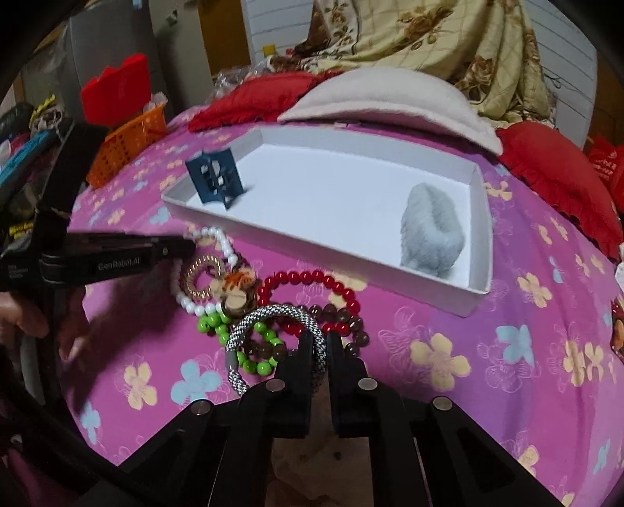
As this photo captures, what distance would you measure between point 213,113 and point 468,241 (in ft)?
2.136

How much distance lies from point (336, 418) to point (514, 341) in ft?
0.509

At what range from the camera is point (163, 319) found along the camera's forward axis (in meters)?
0.173

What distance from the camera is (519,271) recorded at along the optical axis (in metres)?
0.169

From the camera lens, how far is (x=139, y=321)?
0.174 metres

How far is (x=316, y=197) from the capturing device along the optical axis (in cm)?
24.7

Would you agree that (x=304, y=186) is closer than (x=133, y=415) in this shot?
No

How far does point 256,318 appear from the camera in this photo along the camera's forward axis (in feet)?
0.449

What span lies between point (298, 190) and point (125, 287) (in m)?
0.223

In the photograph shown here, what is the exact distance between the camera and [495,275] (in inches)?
6.62

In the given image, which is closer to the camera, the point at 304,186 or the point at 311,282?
the point at 311,282

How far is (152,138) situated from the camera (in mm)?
476

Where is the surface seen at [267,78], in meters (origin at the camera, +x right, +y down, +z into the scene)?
(-0.124, -0.523, 0.465)

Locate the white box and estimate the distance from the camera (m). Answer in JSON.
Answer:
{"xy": [390, 250], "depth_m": 0.195}

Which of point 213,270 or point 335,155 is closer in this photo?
point 213,270

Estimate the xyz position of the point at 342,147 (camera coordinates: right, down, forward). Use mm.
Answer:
(40, -186, 307)

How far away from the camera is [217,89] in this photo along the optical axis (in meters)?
0.692

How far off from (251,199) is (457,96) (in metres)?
0.436
